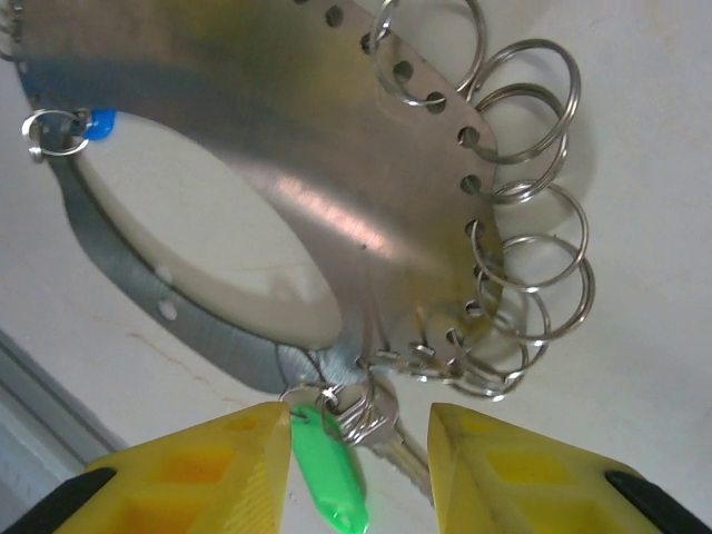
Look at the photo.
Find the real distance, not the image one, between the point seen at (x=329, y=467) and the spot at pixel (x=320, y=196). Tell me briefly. Best guess: 3.4 in.
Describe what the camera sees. A shiny curved metal plate with a large oval opening lies against a pale surface, with many metal rings threaded through holes along its edge. A green tag and a metal key hang near the bottom, and a small blue item is by a ring on the left. Two yellow gripper fingers reach in from the bottom of the view.
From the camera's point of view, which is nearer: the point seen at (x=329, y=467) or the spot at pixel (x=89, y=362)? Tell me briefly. The point seen at (x=329, y=467) is nearer the lens.
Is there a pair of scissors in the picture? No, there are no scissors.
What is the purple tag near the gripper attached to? The tag near the gripper is green, not purple, and it hangs from metal rings at the edge of the metal plate.
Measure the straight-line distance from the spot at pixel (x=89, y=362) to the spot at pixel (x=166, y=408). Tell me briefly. ~1.8 in
